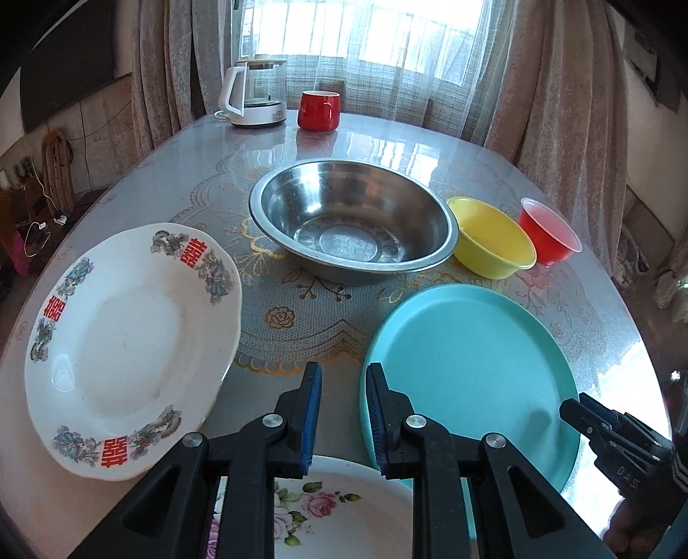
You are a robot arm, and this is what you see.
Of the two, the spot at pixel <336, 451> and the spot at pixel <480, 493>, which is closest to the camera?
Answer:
The spot at pixel <480, 493> is the nearer one.
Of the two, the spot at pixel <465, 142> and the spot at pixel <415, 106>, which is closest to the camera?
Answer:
The spot at pixel <465, 142> is the nearer one.
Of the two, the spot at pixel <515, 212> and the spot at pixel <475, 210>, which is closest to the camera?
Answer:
The spot at pixel <475, 210> is the nearer one.
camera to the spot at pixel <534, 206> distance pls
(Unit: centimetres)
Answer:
Its depth is about 30.6 centimetres.
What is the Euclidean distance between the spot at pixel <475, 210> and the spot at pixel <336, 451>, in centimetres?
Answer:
That's roughly 29.3 centimetres.
